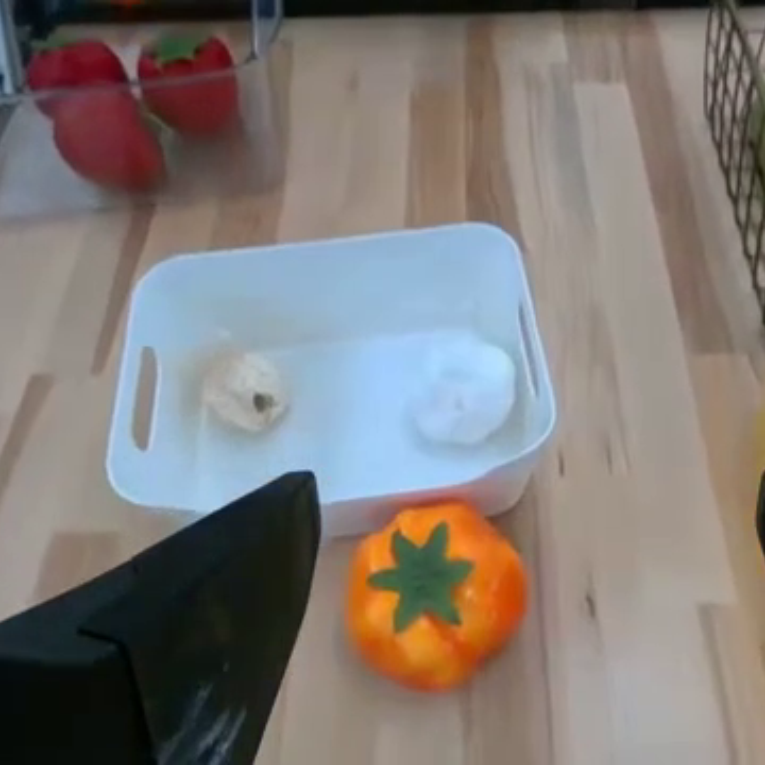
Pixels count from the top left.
Q1. how much the gripper must go left-right, up-down and front-back for touching the orange pepper at x=436, y=591?
A1. 0.027 m to the left; 0.123 m down; 0.139 m forward

Q2. Relative to where the hand is now, is the white tray at x=317, y=266 left or right?
A2. left

Q3. From the tips of the fingers, how far forward along the approach axis is the white tray at x=317, y=266?
A3. ~0.287 m

